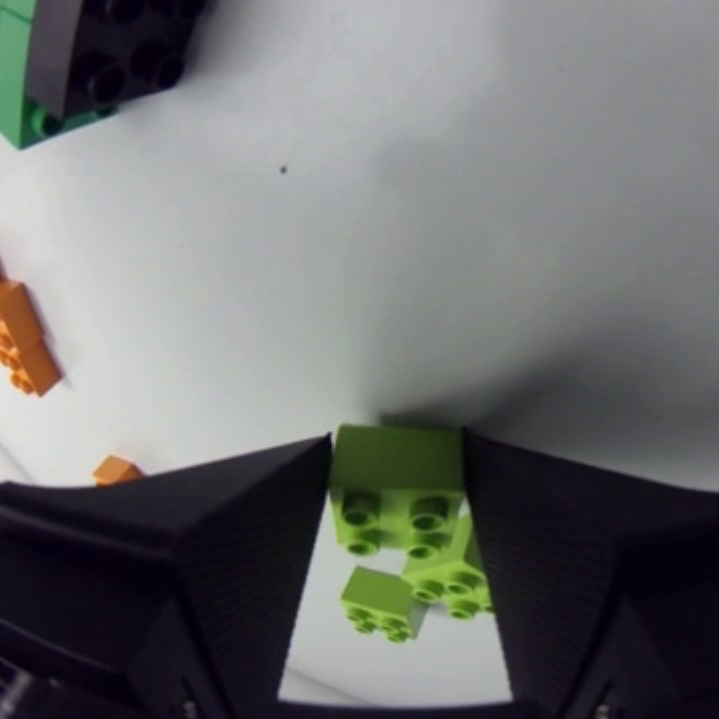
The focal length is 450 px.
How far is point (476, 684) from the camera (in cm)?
25.5
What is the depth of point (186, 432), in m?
0.169
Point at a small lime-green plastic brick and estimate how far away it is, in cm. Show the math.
Location: (396, 466)
Edges: (329, 489), (461, 494)
Apparent size = sqrt((461 - 329)**2 + (494 - 489)**2) = 132 px
Real size ~ 2.8 cm
Distance from the camera = focal length * real size / apparent size = 450 * 2.8 / 132 = 9.5 cm
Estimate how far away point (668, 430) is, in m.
0.090
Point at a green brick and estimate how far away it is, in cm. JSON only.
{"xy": [444, 578], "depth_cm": 12.2}
